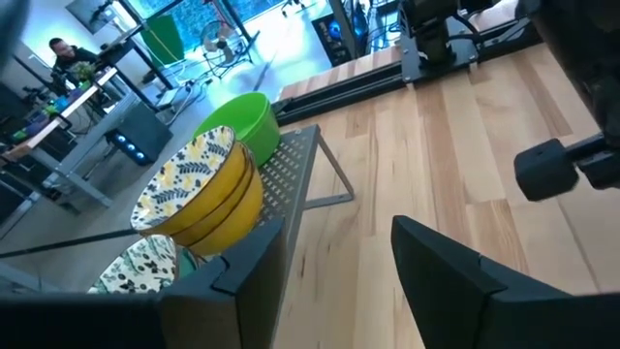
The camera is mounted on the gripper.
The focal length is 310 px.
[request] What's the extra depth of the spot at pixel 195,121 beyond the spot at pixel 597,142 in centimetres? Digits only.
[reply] 318.5
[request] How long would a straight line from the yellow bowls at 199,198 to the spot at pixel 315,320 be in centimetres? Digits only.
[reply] 21.7
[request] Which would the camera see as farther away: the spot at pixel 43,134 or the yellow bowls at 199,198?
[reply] spot at pixel 43,134
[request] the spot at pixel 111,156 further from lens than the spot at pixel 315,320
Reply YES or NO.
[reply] YES
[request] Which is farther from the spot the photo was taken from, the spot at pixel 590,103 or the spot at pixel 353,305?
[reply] spot at pixel 353,305
